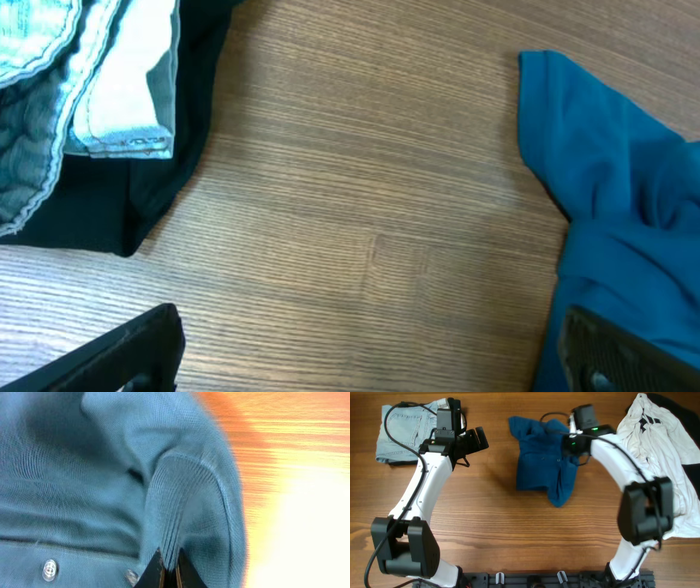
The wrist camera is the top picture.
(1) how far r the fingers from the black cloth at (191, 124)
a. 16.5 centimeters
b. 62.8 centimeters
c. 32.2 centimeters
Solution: a. 16.5 centimeters
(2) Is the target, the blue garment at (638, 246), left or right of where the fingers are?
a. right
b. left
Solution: a. right
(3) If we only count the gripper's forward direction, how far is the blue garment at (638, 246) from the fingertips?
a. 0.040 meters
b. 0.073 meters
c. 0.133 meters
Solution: c. 0.133 meters
